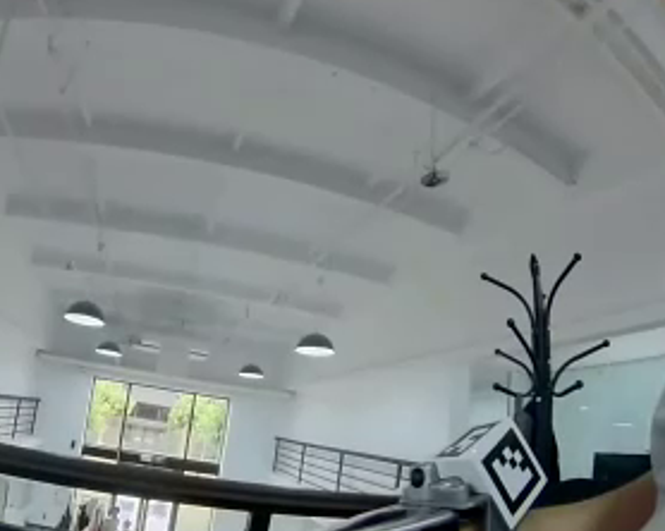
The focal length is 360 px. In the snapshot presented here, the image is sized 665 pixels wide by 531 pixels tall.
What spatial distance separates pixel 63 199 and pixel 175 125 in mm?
1834

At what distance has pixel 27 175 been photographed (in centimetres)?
309.2

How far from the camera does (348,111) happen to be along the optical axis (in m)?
3.13

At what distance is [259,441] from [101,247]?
4.79 meters

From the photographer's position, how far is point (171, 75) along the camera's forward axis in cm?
263.0

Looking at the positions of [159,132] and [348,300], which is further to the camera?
[348,300]

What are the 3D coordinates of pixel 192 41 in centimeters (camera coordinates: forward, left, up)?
(238.0, 82.8, 163.5)

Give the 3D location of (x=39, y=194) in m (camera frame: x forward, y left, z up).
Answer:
(3.405, 3.289, 1.063)

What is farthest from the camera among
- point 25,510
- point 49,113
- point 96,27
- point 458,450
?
point 25,510

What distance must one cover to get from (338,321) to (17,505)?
7.19m

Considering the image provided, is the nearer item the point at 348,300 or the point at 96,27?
the point at 96,27

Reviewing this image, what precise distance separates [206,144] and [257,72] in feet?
3.25

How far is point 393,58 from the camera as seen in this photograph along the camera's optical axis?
104.65 inches

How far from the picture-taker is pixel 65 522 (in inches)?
170.62

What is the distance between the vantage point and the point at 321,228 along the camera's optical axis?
4.58 metres

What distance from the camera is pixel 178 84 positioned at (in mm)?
2737

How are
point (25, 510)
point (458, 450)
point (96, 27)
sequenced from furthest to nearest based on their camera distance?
point (25, 510) → point (96, 27) → point (458, 450)

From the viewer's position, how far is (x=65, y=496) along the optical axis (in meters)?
4.56

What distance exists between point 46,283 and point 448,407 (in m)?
6.58

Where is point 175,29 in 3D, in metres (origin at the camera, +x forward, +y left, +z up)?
(2.099, 0.835, 1.567)

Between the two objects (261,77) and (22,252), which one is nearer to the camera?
(261,77)

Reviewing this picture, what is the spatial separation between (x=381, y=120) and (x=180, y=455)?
6252 mm

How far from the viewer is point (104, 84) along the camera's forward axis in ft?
8.40
